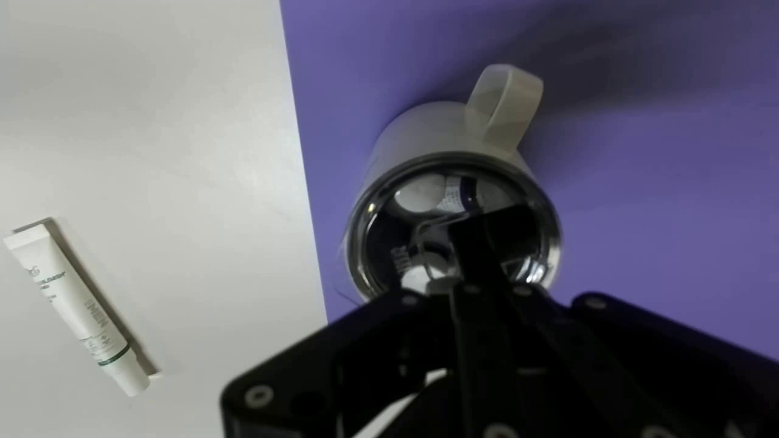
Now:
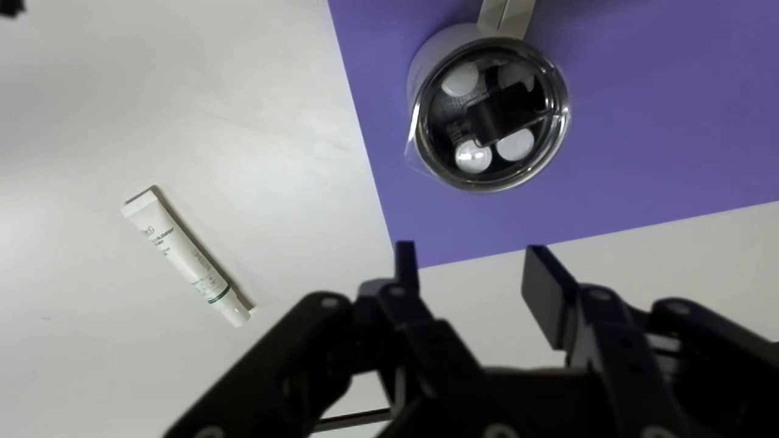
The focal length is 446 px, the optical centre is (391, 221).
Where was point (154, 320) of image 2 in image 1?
[36, 367]
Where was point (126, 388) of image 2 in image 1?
out of view
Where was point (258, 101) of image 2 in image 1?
[188, 145]
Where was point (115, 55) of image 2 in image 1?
[15, 59]
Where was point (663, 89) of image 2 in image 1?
[676, 217]
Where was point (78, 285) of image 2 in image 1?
out of view
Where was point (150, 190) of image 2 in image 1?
[42, 222]
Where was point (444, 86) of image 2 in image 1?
[399, 196]
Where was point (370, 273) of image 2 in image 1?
hidden
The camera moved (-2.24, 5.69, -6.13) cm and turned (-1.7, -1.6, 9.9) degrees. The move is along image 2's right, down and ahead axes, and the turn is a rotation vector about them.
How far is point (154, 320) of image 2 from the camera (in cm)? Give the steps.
Match in image 1: (36, 367)
Lens distortion: small
With the camera's turn undone = (36, 367) rotated by (1.7, 1.6, -9.9) degrees = (88, 405)
Shift in y = 405 - 320 = 85 px
Pixels from centre = 405 - 221 = 184 px
Depth = (focal length * move down - pixels from centre * move ahead) / shift = (446 * 5.69 - 184 * (-6.13)) / 85 = (2537.74 - (-1127.92)) / 85 = 3665.66 / 85 = 43.1 cm
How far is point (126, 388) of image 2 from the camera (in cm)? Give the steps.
Match in image 1: out of view, so can't triangulate
Depth by eye: about 47.7 cm
